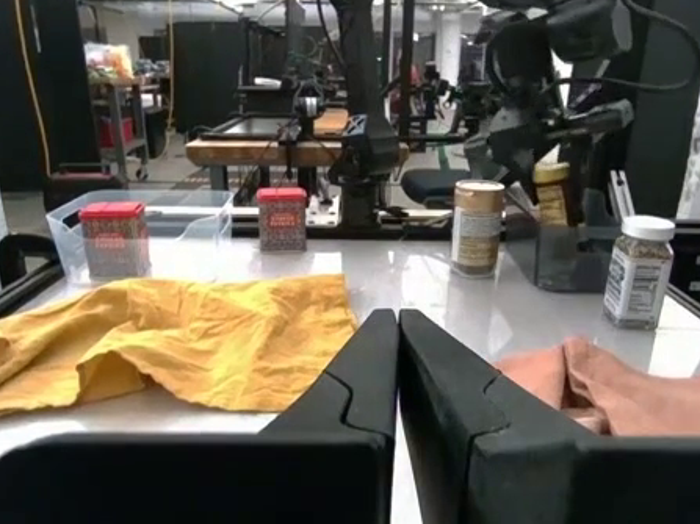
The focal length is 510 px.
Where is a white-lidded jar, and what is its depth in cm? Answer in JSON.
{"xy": [641, 252], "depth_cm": 47.7}
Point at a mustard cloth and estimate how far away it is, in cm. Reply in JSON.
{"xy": [234, 343], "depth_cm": 45.5}
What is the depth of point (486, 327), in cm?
50.7
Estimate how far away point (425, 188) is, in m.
2.611
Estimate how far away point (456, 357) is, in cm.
8.0
